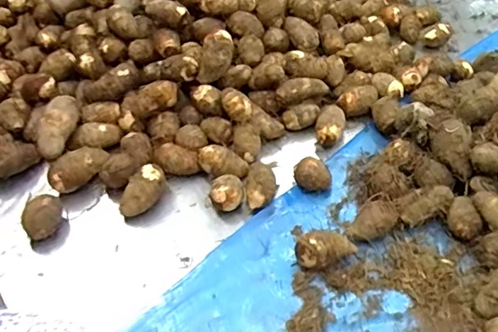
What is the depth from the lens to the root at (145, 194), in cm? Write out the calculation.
Edges: (120, 212), (163, 172)
True size parallel to the image plane ≈ 6.5 cm
Size in the image = √((163 − 120)² + (212 − 172)²) = 59 px
Focal length ≈ 480 px
Depth = focal length × true size ÷ size in the image = 480 × 6.5 ÷ 59 = 52.9 cm
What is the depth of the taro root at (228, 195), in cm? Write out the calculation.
Edges: (226, 174), (226, 212)
True size parallel to the image plane ≈ 4.2 cm
Size in the image = 212 − 174 = 38 px
Depth = focal length × true size ÷ size in the image = 480 × 4.2 ÷ 38 = 53.1 cm
